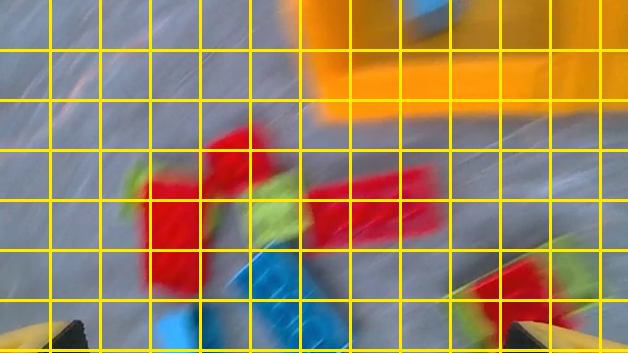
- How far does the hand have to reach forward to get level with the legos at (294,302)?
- 5.0in
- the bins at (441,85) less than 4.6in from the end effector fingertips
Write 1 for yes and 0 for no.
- 0
